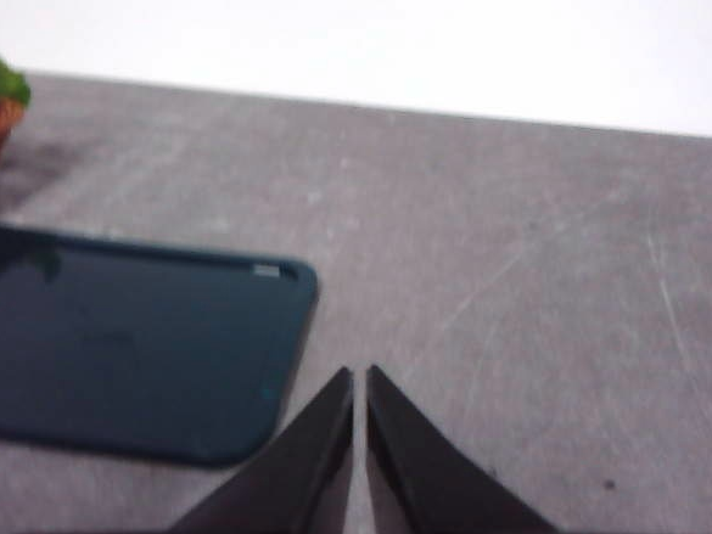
<question>How much reach is still needed along the approach axis to get level with the black tray at <116, 349>?
a) 91 millimetres b) 53 millimetres c) 157 millimetres d) 271 millimetres</question>
<answer>c)</answer>
<question>Looking at this frame, should the TCP go left to align with the black tray at <116, 349>?
a) Yes b) No</question>
<answer>a)</answer>
